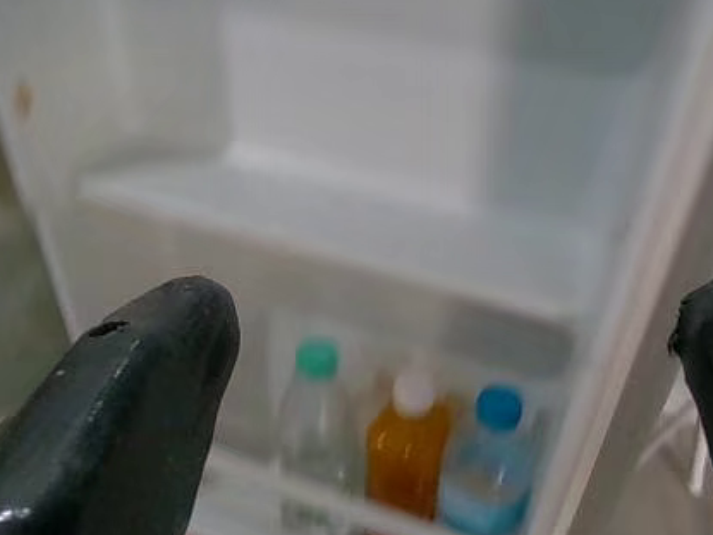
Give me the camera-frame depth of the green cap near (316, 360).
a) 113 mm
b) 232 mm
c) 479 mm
c) 479 mm
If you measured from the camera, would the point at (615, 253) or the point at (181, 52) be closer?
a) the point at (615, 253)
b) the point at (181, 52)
a) the point at (615, 253)
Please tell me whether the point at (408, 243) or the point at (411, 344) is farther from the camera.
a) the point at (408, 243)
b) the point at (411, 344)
b) the point at (411, 344)
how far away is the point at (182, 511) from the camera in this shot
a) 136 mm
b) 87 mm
b) 87 mm
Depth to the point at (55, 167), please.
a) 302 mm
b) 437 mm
b) 437 mm
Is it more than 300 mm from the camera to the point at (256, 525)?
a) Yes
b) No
a) Yes
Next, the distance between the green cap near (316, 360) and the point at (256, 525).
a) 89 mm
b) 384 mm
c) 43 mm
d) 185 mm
d) 185 mm
